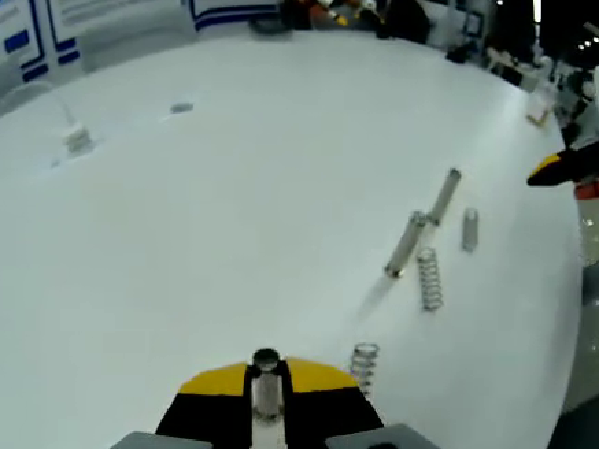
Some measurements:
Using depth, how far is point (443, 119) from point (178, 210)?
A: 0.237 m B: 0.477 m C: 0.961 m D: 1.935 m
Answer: B
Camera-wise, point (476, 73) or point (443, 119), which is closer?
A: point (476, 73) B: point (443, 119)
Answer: B
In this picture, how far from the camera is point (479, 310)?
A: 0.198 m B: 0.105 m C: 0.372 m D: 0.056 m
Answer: A
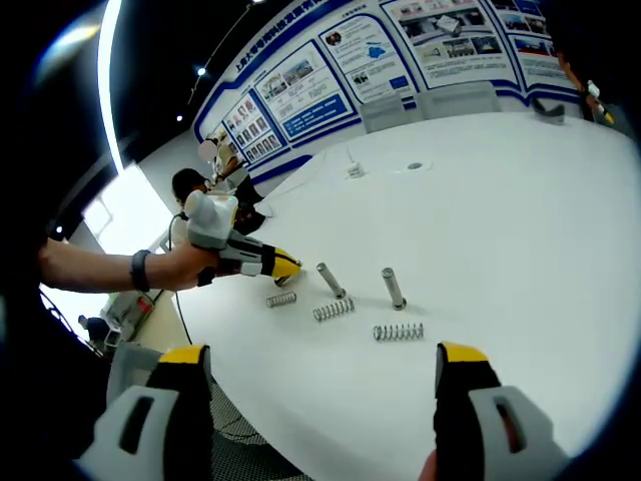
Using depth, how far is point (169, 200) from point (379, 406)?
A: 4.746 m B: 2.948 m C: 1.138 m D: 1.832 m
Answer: A
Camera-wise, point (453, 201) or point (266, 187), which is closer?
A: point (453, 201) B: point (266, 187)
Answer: A
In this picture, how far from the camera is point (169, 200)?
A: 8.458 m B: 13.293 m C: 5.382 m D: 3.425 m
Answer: D
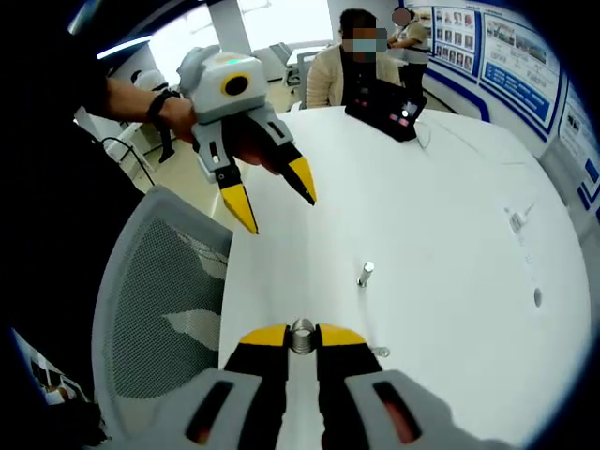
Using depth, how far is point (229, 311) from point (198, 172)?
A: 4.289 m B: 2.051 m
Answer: B
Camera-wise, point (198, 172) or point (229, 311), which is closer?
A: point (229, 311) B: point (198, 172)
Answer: A
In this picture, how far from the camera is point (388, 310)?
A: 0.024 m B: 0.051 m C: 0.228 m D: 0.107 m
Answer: C
